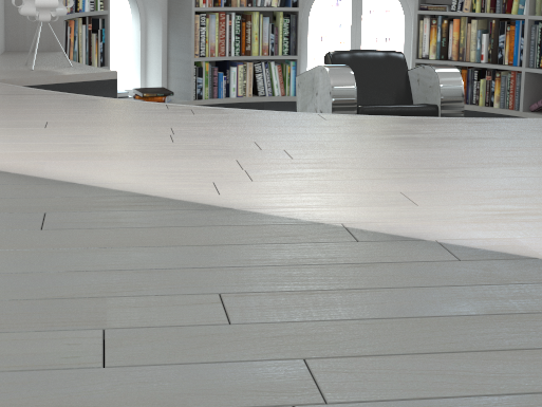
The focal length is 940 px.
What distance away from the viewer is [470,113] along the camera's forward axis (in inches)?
292

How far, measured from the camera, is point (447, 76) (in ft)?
18.0

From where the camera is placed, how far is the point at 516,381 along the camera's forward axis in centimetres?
124

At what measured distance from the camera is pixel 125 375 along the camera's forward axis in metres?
1.21

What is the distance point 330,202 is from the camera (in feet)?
6.94

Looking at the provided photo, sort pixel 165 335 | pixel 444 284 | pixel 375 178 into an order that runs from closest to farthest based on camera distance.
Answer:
pixel 165 335 < pixel 444 284 < pixel 375 178

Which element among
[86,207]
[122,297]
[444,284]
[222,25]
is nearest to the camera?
[122,297]

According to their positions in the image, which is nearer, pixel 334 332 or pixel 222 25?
pixel 334 332

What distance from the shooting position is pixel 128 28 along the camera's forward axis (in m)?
28.1

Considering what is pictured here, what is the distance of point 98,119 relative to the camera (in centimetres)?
313

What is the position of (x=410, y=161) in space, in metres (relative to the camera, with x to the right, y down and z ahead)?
(0.38, -0.12, 2.59)

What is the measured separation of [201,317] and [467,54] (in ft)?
20.7

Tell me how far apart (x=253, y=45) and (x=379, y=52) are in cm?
182

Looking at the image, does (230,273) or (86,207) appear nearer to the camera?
(230,273)

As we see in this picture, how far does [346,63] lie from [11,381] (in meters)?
4.80

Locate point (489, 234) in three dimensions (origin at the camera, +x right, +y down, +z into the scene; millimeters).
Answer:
(435, 59, 1899)

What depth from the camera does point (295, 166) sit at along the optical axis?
248cm

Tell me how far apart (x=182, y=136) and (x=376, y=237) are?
1146 millimetres

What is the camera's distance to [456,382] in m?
1.23

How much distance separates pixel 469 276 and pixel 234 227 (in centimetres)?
49

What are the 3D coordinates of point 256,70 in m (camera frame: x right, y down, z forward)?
(-0.12, -1.08, 7.55)

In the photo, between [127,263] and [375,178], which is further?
[375,178]

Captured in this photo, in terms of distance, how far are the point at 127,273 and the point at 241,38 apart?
19.8 feet
